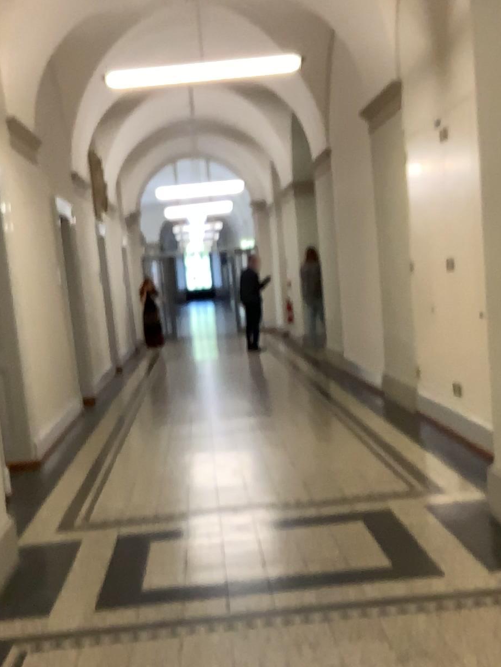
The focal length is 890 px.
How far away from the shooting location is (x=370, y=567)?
419cm

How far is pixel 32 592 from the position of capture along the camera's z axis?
4.21 m

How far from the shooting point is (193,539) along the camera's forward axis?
472 cm

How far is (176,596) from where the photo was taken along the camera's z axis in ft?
13.0

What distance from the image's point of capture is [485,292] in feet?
15.4

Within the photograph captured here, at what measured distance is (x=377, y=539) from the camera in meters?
4.59

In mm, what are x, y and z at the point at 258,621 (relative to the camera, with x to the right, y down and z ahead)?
(36, 1200, 3631)

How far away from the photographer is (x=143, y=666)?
10.8 ft

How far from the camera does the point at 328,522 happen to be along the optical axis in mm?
4862

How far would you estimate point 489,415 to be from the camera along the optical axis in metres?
4.94
